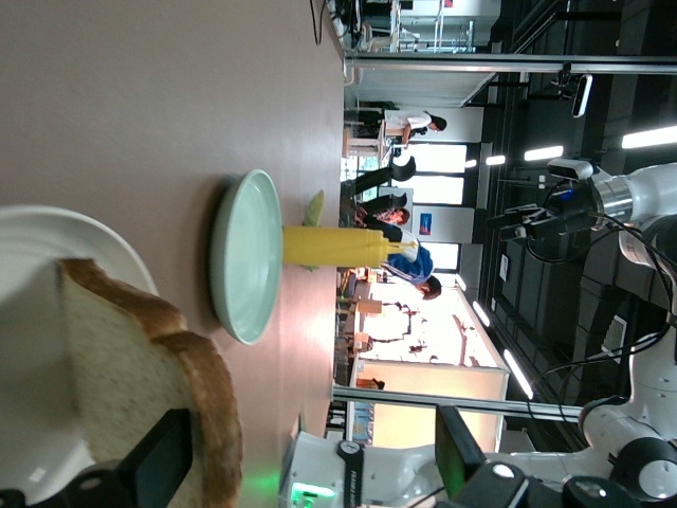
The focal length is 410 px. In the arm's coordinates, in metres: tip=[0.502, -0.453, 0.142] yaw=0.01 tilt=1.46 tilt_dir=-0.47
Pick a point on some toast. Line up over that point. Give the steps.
Toast: pixel (132, 386)
Where the gripper would land: (143, 397)
Offset right in the image ≈ 0.003 m
Offset up in the image ≈ 0.002 m
Image right, in the arm's axes = (cos(yaw), sin(yaw)) = (cos(0.01), sin(0.01)) = (1.000, 0.010)
Image up, in the arm's axes = (-sin(yaw), cos(yaw)) = (-0.010, 1.000)
Move = offset right * image right + offset up * image up = 0.003 * (1.000, 0.010) + 0.002 * (-0.010, 1.000) = (0.003, 0.002) m
New position = tip + move = (0.502, -0.453) + (0.003, 0.002) = (0.505, -0.451) m
Distance to move = sqrt(0.003^2 + 0.002^2) = 0.004 m
Lined up before moving (within 0.02 m)? 0.004 < 0.02, so yes
